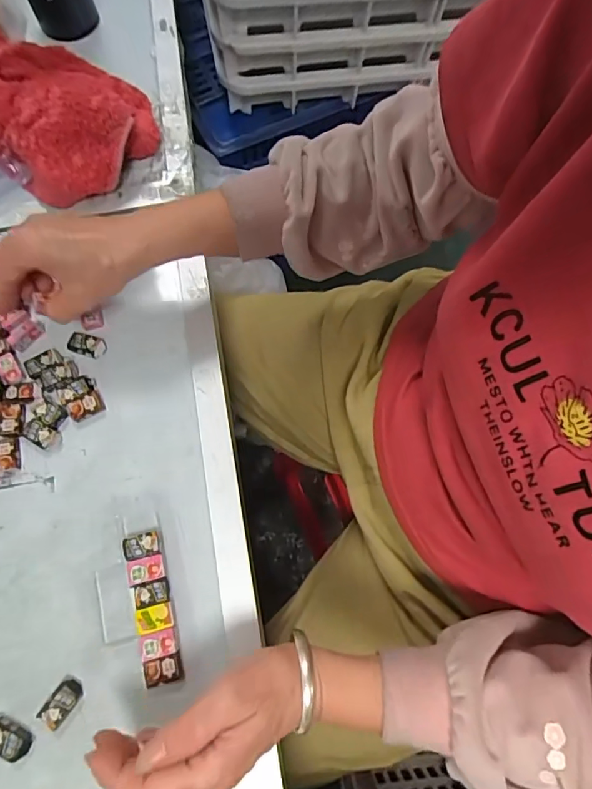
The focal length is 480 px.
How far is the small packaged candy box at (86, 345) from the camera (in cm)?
40.4
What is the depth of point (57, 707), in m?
0.321
